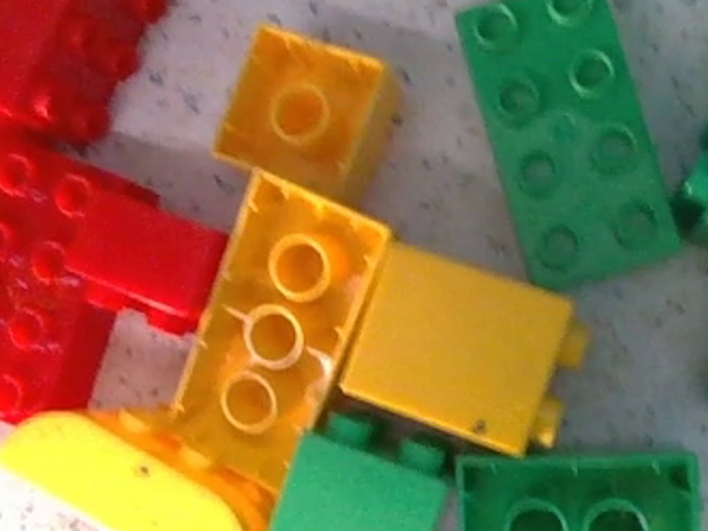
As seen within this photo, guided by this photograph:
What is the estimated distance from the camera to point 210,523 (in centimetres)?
16.9

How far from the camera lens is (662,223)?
0.169 metres

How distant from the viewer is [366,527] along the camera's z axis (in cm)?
16.2

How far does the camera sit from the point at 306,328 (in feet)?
0.585

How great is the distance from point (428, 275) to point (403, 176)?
4.3 centimetres

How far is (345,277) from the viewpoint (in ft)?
0.581

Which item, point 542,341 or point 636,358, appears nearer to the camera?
point 542,341

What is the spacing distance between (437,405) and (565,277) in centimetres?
3.8

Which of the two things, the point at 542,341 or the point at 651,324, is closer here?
the point at 542,341

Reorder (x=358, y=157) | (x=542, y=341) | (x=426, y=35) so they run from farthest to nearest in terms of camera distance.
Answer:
(x=426, y=35)
(x=358, y=157)
(x=542, y=341)

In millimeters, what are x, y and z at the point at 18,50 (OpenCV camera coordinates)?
(-74, -47, 192)

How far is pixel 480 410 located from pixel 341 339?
0.106 feet

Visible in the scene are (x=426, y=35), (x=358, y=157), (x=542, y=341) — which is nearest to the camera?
(x=542, y=341)

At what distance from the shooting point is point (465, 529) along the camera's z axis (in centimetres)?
16.8

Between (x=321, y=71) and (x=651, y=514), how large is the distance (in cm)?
11.8

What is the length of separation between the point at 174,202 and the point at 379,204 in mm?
52

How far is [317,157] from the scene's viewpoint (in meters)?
0.186

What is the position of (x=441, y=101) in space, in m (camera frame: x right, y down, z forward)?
(0.021, -0.039, 0.202)

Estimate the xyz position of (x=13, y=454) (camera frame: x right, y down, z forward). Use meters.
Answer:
(-0.073, 0.041, 0.181)

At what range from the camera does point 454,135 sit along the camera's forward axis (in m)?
0.201

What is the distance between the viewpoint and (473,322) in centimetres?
16.3

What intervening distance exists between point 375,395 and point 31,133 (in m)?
0.106

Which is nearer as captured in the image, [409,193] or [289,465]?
[289,465]
